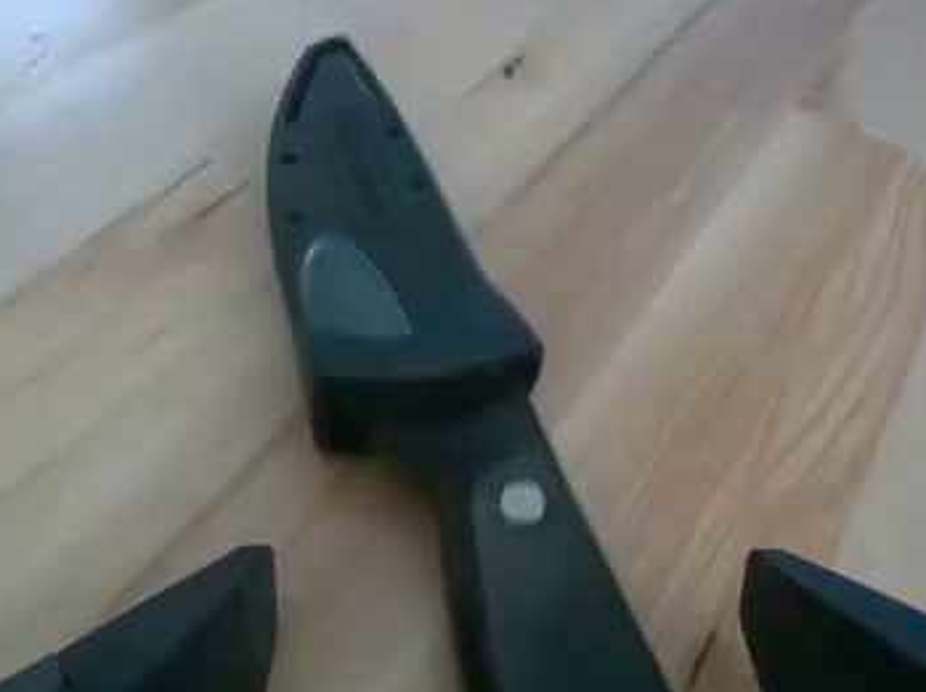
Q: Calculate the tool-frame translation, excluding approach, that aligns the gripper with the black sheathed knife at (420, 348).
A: left: 1.4 centimetres, then up: 2.7 centimetres
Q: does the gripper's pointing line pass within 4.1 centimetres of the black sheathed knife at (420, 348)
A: yes
